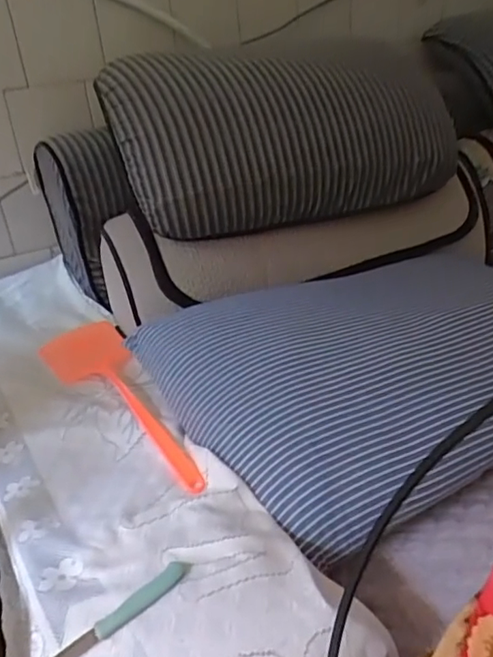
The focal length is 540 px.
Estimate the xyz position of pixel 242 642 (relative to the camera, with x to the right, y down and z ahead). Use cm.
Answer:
(-0.3, 23.4, 40.3)

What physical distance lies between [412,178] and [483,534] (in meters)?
0.603

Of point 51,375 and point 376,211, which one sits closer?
point 51,375

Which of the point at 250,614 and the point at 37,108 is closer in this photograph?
the point at 250,614

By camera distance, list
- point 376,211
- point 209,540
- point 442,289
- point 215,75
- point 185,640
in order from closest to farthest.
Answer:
point 185,640, point 209,540, point 215,75, point 376,211, point 442,289

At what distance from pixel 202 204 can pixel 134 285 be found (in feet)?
0.518

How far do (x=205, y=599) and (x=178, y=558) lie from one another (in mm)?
52

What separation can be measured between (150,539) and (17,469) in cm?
22.5

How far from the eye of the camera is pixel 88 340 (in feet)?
2.909

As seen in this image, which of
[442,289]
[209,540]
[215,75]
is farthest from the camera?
[442,289]

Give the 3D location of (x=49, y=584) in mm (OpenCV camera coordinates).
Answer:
(-174, 225, 475)

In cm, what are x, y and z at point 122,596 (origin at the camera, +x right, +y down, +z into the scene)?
(-10.3, 22.3, 45.0)

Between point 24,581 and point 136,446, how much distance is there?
0.202 metres

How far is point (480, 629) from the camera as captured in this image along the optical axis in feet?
0.950

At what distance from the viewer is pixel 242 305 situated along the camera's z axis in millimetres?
833

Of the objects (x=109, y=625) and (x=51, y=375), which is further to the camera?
(x=51, y=375)

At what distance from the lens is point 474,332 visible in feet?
3.168

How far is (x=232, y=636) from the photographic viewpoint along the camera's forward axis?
0.407 meters

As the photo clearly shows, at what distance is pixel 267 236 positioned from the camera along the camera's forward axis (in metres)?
0.869

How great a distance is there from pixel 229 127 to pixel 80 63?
0.340 m

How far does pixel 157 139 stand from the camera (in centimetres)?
72.4

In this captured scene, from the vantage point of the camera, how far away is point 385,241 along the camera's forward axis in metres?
0.970

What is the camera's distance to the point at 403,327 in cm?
96.7
